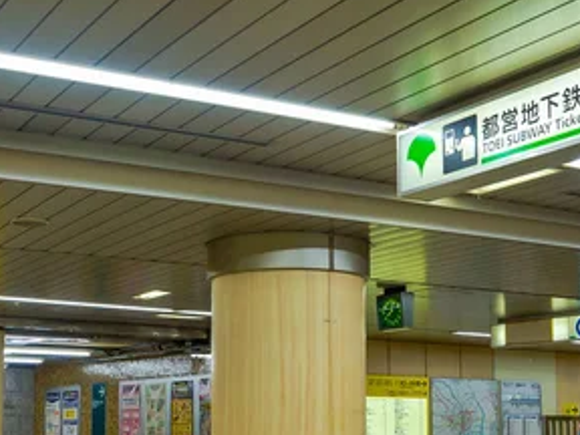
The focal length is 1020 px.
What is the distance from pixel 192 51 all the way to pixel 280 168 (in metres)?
2.16

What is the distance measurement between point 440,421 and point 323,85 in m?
14.3

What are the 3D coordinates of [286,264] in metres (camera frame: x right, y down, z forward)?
(-0.02, 0.35, 7.58)

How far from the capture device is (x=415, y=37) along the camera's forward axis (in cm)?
453

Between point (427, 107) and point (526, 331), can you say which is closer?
point (427, 107)

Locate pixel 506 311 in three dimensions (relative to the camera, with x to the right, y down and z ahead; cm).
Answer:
(293, 128, 1388)

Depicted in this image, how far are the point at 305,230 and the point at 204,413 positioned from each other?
32.1 feet

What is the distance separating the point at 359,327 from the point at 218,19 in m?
3.91

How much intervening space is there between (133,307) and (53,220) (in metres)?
5.89

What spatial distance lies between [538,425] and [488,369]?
5.44 ft

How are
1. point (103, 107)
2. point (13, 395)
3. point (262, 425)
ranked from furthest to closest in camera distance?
point (13, 395) → point (262, 425) → point (103, 107)

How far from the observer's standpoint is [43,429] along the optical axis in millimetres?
22726

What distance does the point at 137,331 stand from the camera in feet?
52.4

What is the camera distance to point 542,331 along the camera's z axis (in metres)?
14.5

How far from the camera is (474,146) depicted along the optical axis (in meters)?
4.90

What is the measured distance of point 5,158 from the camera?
5.91 meters

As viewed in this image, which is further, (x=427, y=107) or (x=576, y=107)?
(x=427, y=107)

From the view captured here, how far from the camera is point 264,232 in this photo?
25.2ft

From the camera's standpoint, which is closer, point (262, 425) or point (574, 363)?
point (262, 425)

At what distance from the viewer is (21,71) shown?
15.7ft

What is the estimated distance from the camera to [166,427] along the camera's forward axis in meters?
17.8

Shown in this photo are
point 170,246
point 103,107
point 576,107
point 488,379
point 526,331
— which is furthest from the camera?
point 488,379

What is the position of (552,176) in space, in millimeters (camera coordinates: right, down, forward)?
(1684, -257, 6671)
